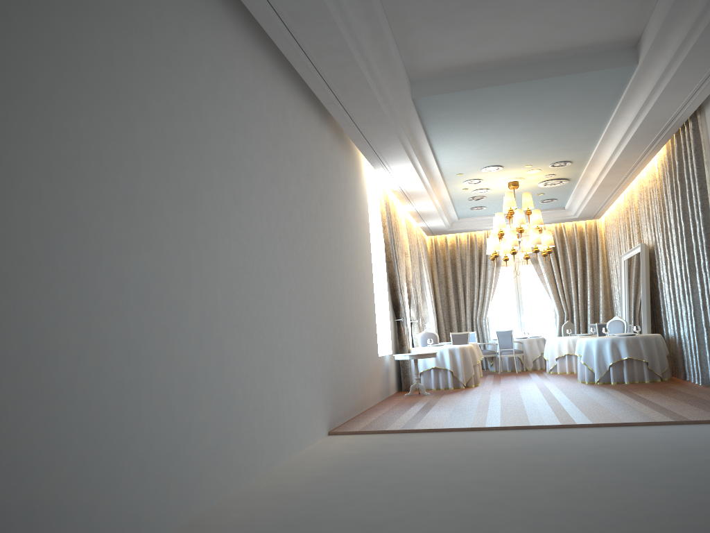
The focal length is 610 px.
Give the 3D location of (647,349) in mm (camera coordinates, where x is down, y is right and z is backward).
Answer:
(1496, 5277, -11102)

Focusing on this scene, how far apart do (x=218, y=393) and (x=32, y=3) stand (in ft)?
9.38

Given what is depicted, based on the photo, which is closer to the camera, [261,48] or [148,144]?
[148,144]

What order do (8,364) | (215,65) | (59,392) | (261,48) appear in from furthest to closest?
1. (261,48)
2. (215,65)
3. (59,392)
4. (8,364)

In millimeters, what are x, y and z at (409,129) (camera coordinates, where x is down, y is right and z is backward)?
(-2108, 838, -9466)

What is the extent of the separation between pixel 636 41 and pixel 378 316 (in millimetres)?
6729

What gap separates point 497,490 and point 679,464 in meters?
1.56

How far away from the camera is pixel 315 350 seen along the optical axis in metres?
7.23

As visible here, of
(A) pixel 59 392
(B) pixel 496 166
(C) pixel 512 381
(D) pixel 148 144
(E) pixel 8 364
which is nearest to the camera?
(E) pixel 8 364

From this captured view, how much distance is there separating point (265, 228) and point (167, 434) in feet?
8.33

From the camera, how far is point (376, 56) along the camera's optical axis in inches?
274

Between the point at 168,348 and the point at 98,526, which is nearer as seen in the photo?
the point at 98,526

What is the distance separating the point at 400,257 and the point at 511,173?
9.50 ft

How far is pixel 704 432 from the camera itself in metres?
6.03

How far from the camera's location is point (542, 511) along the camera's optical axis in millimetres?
3780

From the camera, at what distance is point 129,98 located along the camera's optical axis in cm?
388

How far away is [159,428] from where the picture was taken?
153 inches

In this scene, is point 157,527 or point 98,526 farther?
point 157,527

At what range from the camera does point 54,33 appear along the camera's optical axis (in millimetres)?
3243

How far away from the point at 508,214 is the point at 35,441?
11.5 metres

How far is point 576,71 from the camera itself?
798cm

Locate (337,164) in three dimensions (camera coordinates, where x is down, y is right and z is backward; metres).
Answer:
(-1.51, -0.26, -9.14)

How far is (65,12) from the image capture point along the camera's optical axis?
335cm
